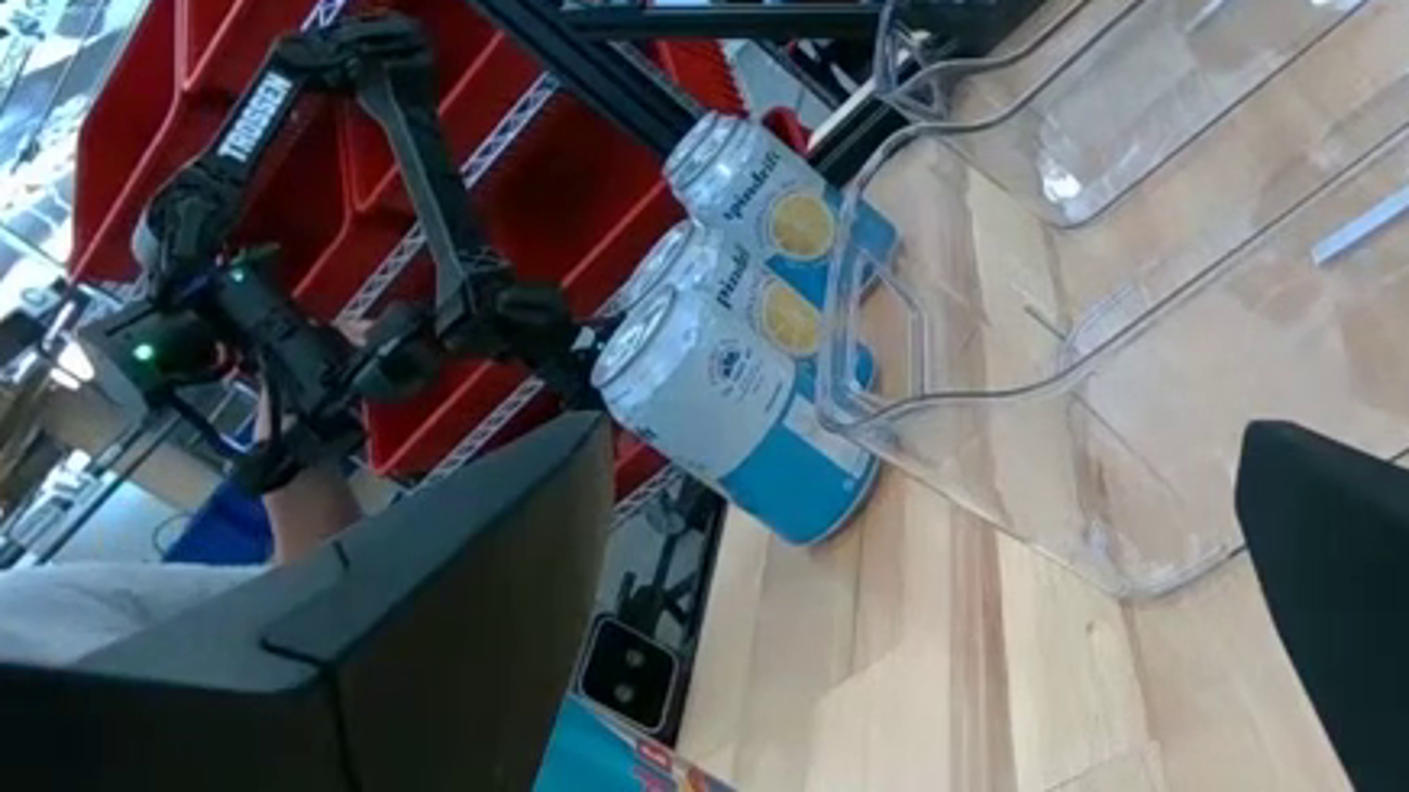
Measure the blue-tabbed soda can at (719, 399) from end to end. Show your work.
Real size ≈ 12.8 cm
Edge pixels: (618, 327), (860, 500)
Apparent size = √((860 - 618)² + (500 - 327)²) = 297 px
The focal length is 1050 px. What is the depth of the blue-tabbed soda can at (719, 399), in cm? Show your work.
Depth = focal length × real size / apparent size = 1050 × 12.8 / 297 = 45.3 cm
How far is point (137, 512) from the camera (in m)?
3.181
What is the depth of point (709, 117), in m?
0.613
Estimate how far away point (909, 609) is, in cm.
38.1
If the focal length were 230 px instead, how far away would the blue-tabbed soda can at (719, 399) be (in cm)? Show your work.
Depth = focal length × real size / apparent size = 230 × 12.8 / 297 = 9.9 cm
